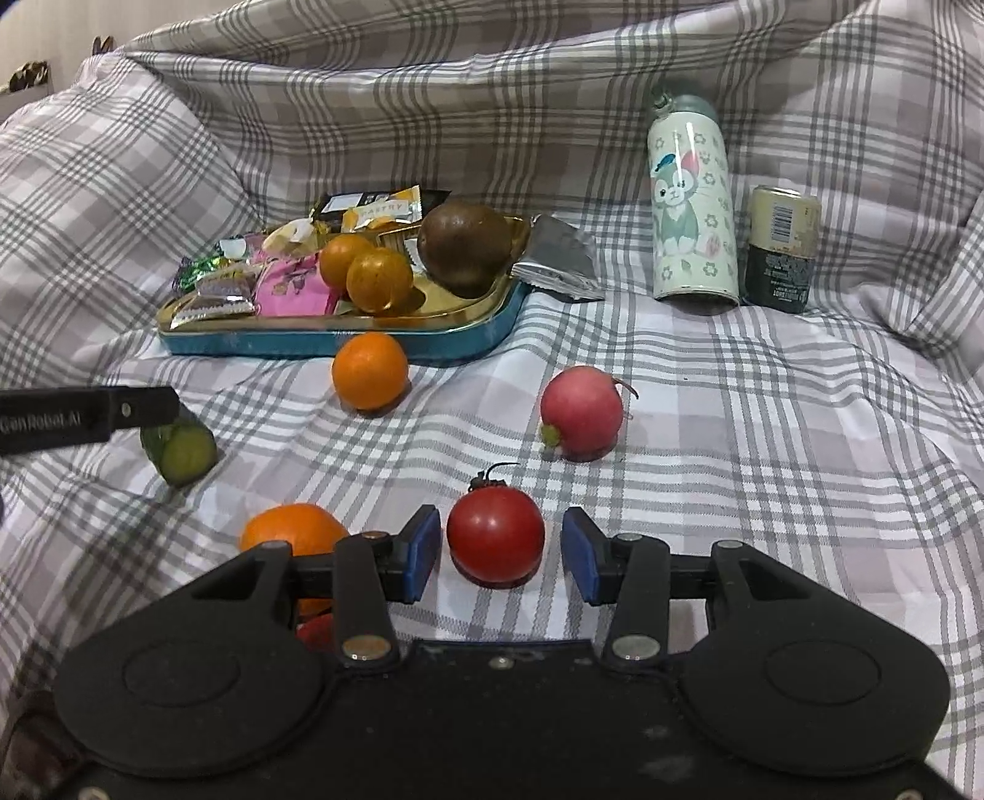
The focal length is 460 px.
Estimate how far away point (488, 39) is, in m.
0.31
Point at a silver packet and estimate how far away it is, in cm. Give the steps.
Location: (563, 259)
Opposite edges: (527, 244), (598, 278)
Apparent size = sqrt((598 - 527)**2 + (278 - 244)**2) = 79 px
Actual size ~ 5.6 cm
Distance = focal length * actual size / apparent size = 460 * 5.6 / 79 = 32.6 cm
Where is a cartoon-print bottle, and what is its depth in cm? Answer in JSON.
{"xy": [693, 204], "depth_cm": 27.8}
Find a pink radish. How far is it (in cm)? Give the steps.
Location: (582, 414)
Opposite edges: (563, 457), (600, 369)
Apparent size = sqrt((600 - 563)**2 + (457 - 369)**2) = 95 px
Actual size ~ 4.1 cm
Distance = focal length * actual size / apparent size = 460 * 4.1 / 95 = 19.9 cm
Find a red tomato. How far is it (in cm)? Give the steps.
Location: (495, 534)
Opposite edges: (449, 551), (539, 509)
Apparent size = sqrt((539 - 449)**2 + (551 - 509)**2) = 99 px
Actual size ~ 3.4 cm
Distance = focal length * actual size / apparent size = 460 * 3.4 / 99 = 15.8 cm
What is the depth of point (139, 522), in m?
0.17
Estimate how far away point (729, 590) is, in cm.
7.0
